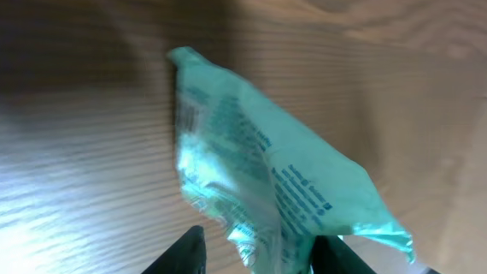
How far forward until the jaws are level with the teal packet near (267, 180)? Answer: 1.1 cm ahead.
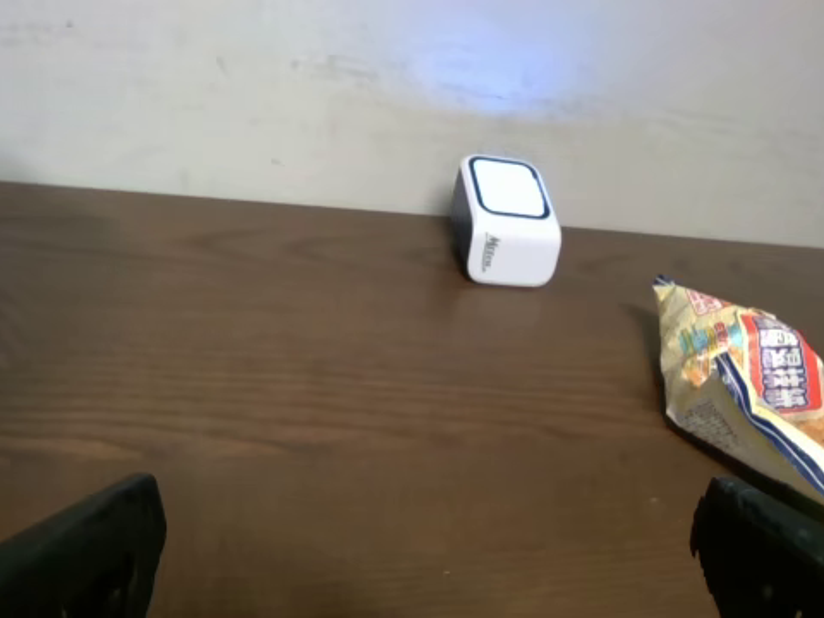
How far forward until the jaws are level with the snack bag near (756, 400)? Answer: 21.6 cm ahead.
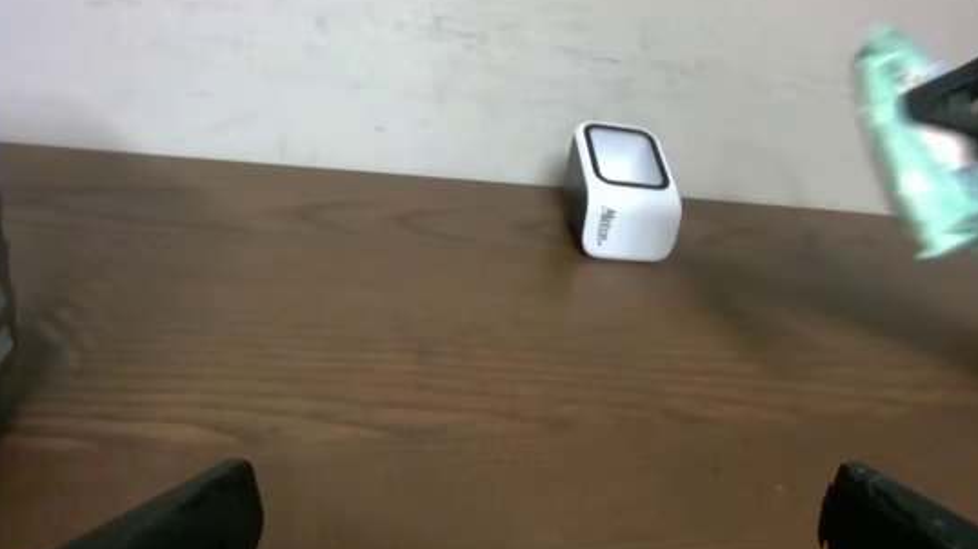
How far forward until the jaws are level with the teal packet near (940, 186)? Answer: 21.0 cm ahead.
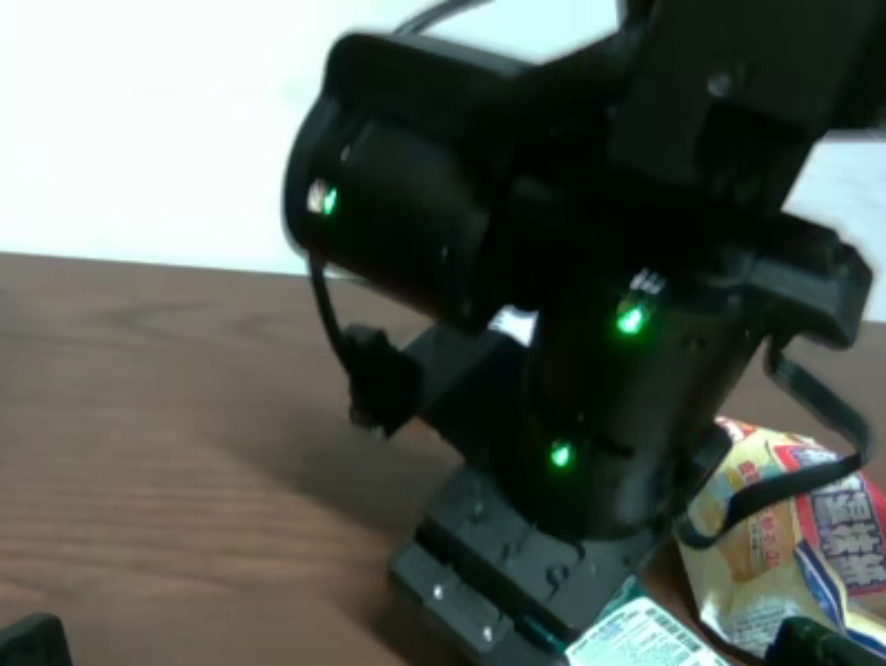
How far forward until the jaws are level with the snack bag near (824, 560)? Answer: 18.8 cm ahead.
